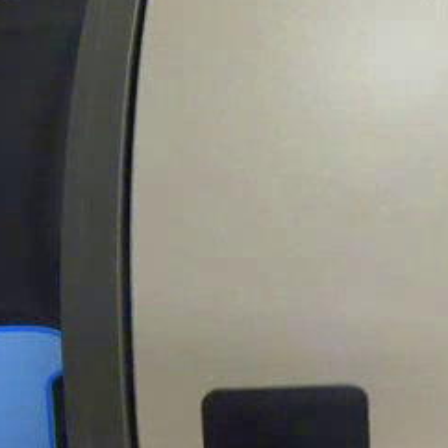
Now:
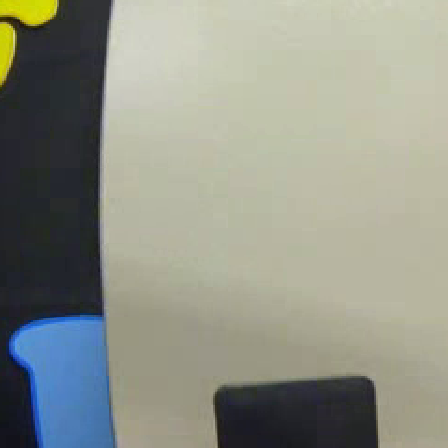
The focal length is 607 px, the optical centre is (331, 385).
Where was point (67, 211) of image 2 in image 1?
[6, 203]
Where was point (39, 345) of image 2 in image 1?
out of view
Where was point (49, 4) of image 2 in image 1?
out of view
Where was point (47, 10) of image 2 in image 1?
out of view
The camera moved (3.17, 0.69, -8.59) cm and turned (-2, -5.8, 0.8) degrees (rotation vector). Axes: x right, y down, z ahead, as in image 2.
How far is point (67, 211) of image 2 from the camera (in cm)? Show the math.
Match in image 1: (6, 203)
Lens distortion: too large to triangulate
Estimated depth ≈ 63.4 cm
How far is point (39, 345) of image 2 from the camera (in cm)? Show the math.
Match in image 1: out of view, so can't triangulate
Estimated depth ≈ 65.6 cm
